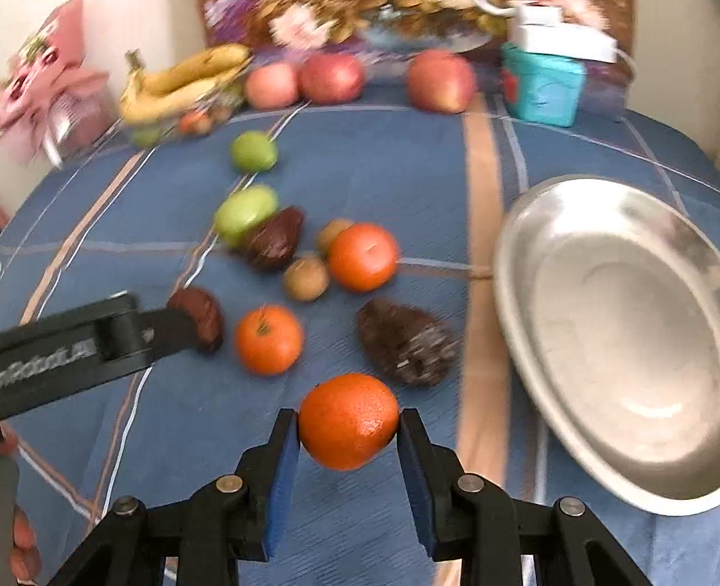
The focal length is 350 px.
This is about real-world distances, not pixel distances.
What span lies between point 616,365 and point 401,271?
0.149 metres

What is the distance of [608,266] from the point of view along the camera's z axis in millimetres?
204

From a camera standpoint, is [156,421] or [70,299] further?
[70,299]

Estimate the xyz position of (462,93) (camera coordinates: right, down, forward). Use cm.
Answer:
(10.7, -21.1, 31.0)

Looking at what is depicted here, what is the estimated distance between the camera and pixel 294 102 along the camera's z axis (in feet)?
1.299

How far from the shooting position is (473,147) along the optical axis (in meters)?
0.284

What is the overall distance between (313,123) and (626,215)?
1.039 ft

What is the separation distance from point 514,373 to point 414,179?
169 millimetres

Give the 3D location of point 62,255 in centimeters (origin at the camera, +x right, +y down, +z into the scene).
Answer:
(-34.5, -5.6, 29.4)

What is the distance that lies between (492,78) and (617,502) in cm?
45.8

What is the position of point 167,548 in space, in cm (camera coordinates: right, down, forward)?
(-4.5, 5.9, 5.5)

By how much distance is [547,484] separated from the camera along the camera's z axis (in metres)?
0.133

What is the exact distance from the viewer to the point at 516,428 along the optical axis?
152 mm

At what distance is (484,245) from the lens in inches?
8.77

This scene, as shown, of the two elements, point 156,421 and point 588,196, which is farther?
point 588,196

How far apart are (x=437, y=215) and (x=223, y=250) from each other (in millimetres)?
160

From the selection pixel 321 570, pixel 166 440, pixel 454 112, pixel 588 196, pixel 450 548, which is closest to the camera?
pixel 450 548

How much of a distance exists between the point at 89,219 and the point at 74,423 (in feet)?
0.888

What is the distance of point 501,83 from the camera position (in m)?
0.366

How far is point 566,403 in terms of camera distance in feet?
0.503

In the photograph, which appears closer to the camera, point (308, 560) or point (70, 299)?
point (308, 560)

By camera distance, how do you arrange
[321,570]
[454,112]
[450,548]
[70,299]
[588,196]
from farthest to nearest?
[454,112] → [70,299] → [588,196] → [321,570] → [450,548]

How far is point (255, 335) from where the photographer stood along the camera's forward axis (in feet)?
0.564
